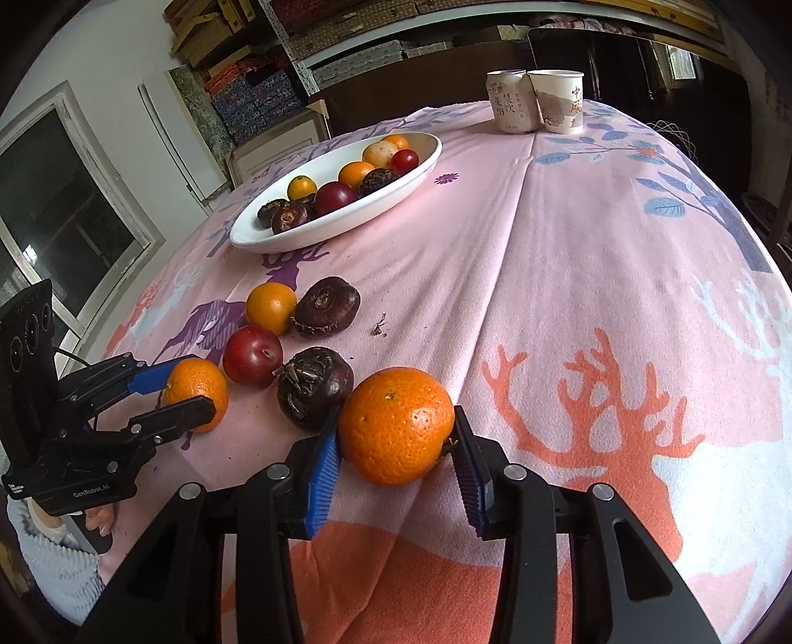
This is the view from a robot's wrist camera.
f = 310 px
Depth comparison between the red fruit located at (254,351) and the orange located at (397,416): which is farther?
the red fruit
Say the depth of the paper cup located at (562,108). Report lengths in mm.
248mm
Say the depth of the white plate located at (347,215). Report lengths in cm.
22.0cm
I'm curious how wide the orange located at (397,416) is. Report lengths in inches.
1.5in
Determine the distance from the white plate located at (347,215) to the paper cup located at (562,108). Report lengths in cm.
30.0cm
